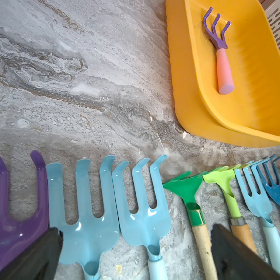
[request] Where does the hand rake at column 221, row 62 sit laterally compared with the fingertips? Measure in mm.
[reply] 170 mm to the right
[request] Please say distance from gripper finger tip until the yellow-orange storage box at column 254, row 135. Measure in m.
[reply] ~0.204 m
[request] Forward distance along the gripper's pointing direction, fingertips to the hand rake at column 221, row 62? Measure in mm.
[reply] ~278 mm
